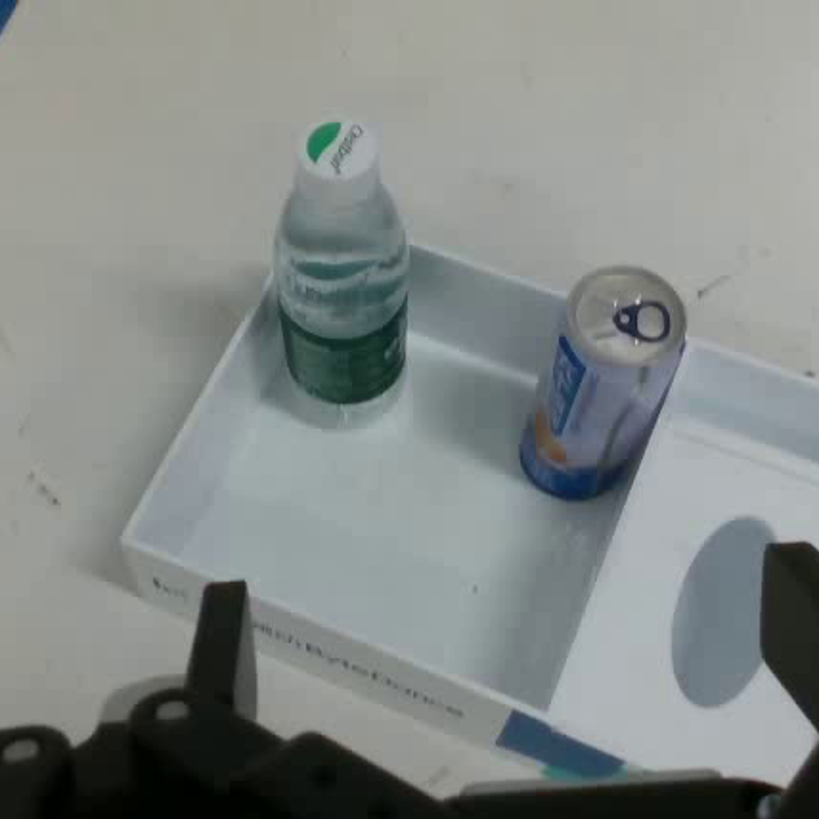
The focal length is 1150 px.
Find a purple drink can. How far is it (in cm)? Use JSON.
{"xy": [599, 391], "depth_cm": 48.0}
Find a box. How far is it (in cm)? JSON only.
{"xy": [362, 663], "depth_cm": 50.0}
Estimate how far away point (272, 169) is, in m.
0.678
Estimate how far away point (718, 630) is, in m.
0.477
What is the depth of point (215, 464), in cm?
57.0
